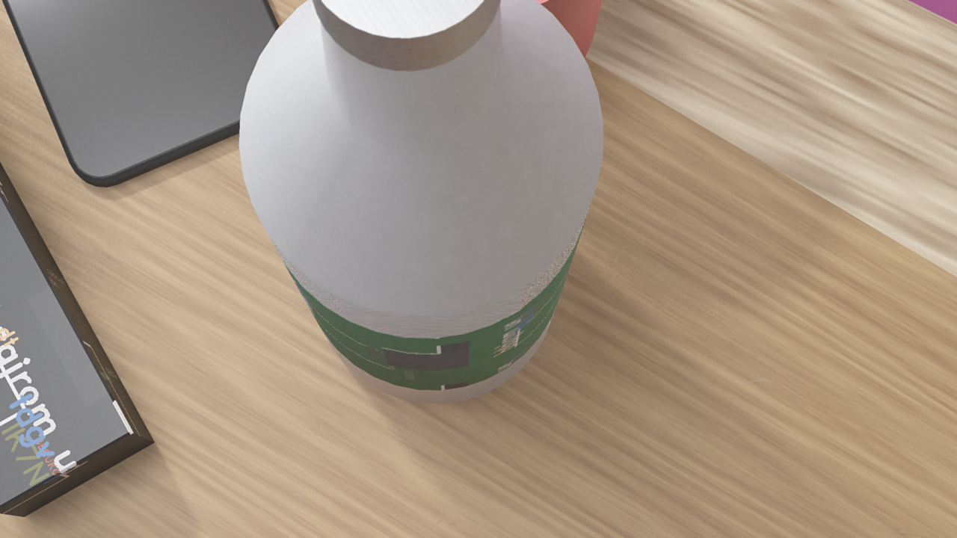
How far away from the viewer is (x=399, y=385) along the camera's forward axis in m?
0.51

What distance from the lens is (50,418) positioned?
50.8 centimetres

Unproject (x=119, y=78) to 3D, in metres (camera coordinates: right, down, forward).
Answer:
(-0.112, -0.059, 0.555)

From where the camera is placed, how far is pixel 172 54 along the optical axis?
0.56 metres

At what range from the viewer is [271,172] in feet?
1.16

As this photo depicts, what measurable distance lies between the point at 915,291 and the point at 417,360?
19.1cm

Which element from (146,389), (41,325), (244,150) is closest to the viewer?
(244,150)

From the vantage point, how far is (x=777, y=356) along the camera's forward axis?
1.805 ft

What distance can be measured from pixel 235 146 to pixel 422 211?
239 millimetres

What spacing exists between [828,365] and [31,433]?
0.24 metres

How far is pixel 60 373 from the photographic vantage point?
510mm

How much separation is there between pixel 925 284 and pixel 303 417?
19.7cm

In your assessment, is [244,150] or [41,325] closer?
[244,150]

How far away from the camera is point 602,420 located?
0.55 meters

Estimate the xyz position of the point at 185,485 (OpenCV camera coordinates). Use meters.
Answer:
(-0.089, 0.066, 0.542)

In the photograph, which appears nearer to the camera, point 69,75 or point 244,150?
point 244,150

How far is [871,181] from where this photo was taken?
56.0 centimetres

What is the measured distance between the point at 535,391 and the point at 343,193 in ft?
0.73

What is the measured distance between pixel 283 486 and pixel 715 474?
0.13 metres

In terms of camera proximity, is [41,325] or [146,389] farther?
[146,389]

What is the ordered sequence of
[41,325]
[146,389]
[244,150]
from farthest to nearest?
[146,389] → [41,325] → [244,150]

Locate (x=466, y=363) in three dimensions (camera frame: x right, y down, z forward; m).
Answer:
(-0.003, 0.024, 0.455)

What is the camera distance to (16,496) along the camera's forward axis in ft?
1.65
